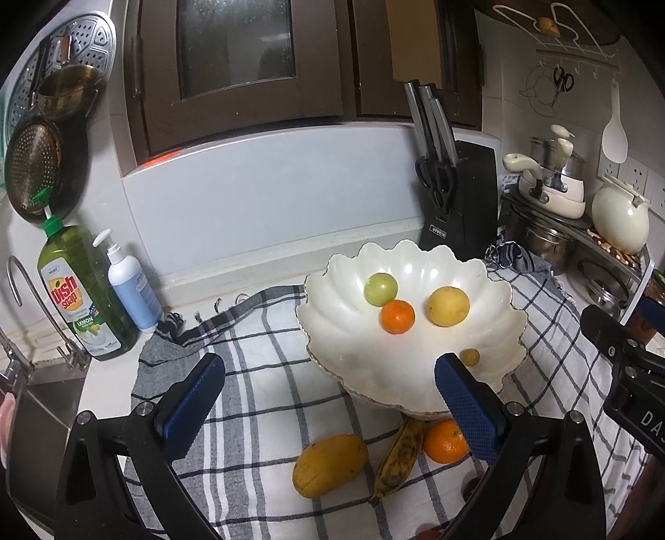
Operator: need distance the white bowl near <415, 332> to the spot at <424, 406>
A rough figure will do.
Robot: 5 inches
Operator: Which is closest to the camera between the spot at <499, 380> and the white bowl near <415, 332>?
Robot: The spot at <499, 380>
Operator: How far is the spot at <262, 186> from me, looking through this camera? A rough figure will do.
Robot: 15 inches
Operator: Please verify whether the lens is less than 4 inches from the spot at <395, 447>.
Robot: No
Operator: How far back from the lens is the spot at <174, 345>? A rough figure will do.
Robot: 12 inches
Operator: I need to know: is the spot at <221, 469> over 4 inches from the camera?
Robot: Yes
